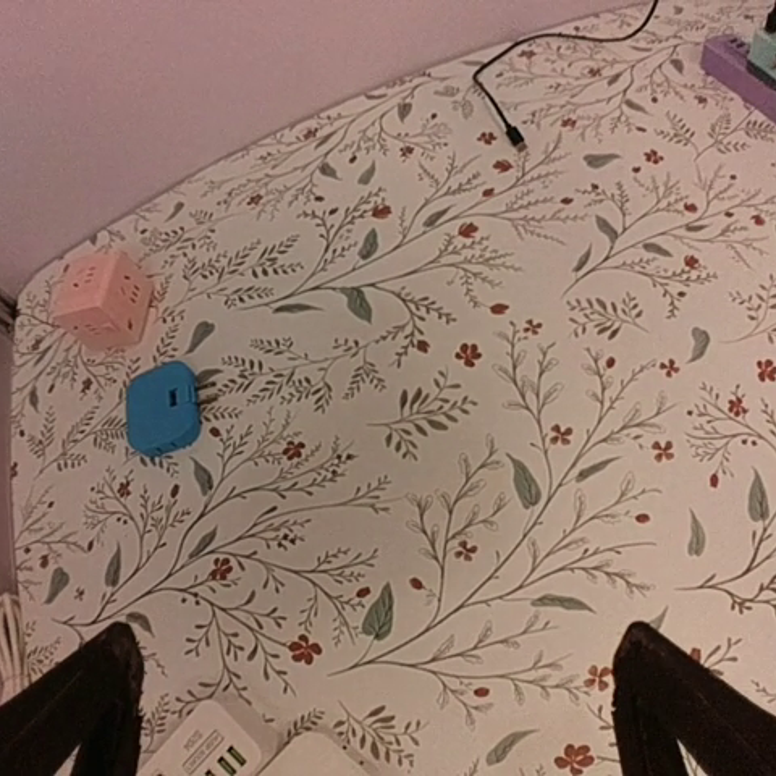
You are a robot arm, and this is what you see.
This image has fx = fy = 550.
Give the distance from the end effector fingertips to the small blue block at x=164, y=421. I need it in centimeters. roughly 32 cm
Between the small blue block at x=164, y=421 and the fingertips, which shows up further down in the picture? the fingertips
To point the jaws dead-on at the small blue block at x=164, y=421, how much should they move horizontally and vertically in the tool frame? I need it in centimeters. 15 cm left / 9 cm down
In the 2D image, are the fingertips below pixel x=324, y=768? no
